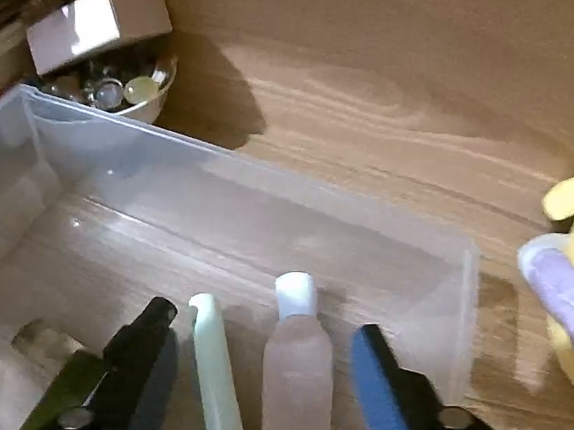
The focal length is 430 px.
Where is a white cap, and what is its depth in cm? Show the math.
Location: (296, 295)
Opposite edges: (293, 272), (299, 315)
Size in the image = sqrt((299 - 293)^2 + (315 - 272)^2) = 43 px
Real size: about 2.2 cm
Depth = focal length * real size / size in the image = 430 * 2.2 / 43 = 22.0 cm
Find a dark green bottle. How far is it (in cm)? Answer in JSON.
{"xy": [67, 388], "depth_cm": 14.4}
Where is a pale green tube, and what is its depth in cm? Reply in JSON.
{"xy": [221, 409], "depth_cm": 17.4}
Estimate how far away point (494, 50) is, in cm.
21.8
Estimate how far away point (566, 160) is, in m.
0.244
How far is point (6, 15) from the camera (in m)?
0.209
